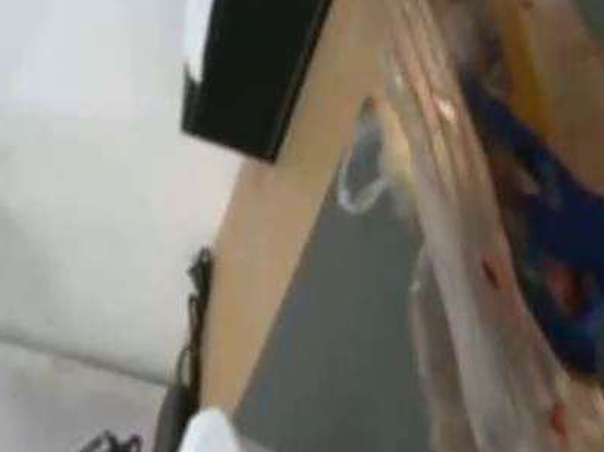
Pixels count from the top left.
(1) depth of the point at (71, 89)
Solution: About 32.6 in
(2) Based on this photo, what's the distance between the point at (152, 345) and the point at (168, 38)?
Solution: About 14.7 in
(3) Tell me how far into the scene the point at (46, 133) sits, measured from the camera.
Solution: About 33.7 in
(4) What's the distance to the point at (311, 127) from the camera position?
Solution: About 25.3 in
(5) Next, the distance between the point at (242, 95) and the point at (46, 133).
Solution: About 11.2 in
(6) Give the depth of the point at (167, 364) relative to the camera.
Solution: About 41.9 in
